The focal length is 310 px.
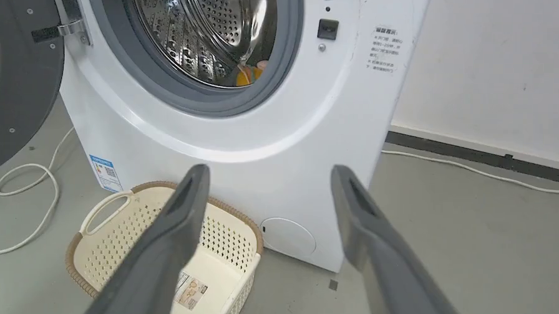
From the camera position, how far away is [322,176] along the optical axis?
1.551ft

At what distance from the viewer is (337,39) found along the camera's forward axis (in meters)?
0.37

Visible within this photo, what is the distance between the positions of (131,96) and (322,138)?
35.8cm

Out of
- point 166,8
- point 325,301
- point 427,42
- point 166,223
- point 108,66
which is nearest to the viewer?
point 166,223

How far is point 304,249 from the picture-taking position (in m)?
0.60

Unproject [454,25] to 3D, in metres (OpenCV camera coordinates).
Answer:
(0.429, -0.323, 0.767)

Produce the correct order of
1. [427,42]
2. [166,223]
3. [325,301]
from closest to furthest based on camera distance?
[166,223] < [325,301] < [427,42]

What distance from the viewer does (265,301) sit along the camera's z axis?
1.941 ft

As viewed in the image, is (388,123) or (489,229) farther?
(489,229)

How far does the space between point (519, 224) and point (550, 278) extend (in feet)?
0.48

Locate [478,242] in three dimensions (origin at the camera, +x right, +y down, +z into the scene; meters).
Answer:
(0.459, 0.197, 0.726)

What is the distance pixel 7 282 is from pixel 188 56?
627mm

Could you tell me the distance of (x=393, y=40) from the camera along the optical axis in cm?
33.0

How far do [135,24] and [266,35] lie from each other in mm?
353

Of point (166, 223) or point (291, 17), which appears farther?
point (291, 17)

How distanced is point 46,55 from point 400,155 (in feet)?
2.99

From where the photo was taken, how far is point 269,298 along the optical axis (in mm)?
598

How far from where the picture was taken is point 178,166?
1.918 feet

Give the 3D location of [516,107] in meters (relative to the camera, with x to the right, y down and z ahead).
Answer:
(0.620, -0.130, 0.823)

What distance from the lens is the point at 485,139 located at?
2.941 feet

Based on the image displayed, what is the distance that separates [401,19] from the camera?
316mm

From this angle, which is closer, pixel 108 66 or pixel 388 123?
pixel 388 123

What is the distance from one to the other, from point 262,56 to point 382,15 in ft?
1.74
